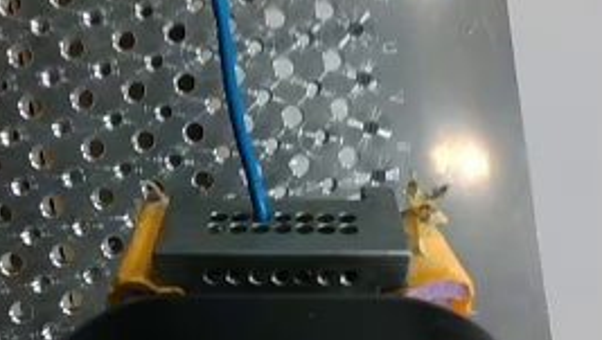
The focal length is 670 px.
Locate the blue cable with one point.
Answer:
(233, 77)

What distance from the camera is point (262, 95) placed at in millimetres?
271

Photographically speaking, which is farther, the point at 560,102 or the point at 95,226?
the point at 560,102

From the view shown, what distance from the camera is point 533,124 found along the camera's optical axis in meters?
0.29

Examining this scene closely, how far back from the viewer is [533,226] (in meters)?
0.28

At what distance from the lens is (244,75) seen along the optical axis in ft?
0.88

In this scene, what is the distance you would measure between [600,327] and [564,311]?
0.02 meters

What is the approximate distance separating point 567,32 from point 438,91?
0.197ft

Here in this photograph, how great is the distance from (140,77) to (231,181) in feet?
0.18

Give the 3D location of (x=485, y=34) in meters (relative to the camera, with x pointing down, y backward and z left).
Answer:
(-0.054, -0.276, -0.074)

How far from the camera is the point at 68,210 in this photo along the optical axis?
26.5 centimetres

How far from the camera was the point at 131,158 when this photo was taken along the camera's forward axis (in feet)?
0.87

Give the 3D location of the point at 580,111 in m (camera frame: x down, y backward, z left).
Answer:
(-0.024, -0.289, -0.117)

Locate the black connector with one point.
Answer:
(278, 246)

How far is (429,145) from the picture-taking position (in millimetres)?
277

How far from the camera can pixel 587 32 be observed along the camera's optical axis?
28.6 cm

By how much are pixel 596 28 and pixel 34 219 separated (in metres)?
0.24
